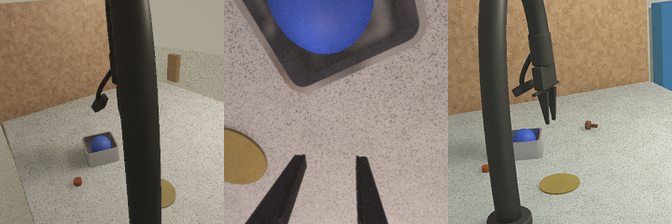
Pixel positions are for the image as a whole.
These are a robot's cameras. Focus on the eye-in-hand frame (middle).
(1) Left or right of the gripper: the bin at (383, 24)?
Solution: right
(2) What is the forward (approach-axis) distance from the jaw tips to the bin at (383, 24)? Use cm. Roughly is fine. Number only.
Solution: 9
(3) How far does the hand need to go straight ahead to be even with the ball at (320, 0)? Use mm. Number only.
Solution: 22
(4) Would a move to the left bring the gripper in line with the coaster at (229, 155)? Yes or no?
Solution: yes
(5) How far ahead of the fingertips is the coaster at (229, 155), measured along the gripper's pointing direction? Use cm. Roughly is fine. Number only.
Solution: 9
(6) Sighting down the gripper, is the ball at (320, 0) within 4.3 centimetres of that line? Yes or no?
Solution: no
